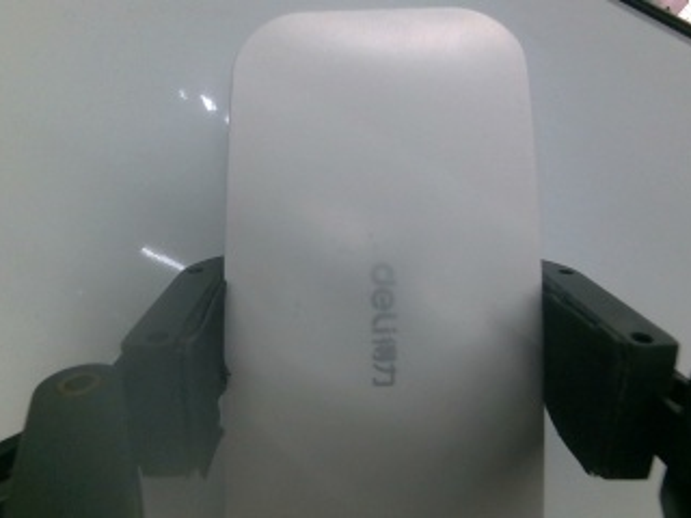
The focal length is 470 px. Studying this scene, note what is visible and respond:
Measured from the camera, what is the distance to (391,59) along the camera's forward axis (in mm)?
91

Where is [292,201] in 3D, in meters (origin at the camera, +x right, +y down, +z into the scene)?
(-0.010, -0.011, 0.087)

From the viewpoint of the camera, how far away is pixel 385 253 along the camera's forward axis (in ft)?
0.283

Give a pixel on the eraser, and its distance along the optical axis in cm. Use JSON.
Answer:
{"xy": [376, 162], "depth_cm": 8.8}

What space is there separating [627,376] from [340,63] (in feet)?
0.238

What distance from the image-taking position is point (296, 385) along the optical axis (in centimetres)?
8.5

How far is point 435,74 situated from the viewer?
0.090m

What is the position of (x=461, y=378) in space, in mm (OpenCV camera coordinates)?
(21, 22, 85)

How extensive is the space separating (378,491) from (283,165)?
0.062 metres

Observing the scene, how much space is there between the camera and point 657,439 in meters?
0.071

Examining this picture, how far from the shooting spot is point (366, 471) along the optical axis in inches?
3.34

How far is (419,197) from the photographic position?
87 millimetres

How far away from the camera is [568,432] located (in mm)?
81

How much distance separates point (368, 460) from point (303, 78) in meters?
0.073

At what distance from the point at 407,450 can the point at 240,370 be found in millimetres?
33

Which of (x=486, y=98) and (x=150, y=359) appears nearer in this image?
(x=150, y=359)

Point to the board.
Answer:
(37, 130)
